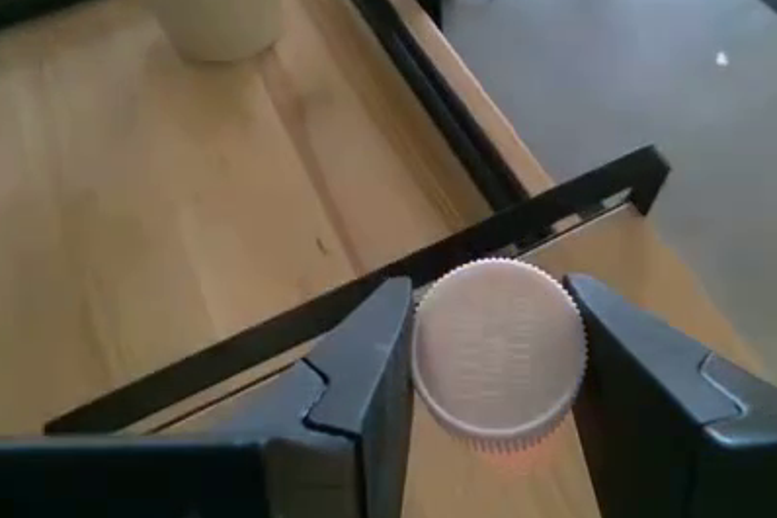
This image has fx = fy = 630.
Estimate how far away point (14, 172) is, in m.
0.45
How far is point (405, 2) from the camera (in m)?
0.52
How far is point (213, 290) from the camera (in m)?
0.39
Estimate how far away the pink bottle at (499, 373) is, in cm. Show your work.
Actual span: about 2.6 cm
Endpoints: (499, 259), (499, 450)
Apparent span = 450 - 259 = 191 px
Depth = focal length * actual span / apparent span = 630 * 2.6 / 191 = 8.6 cm
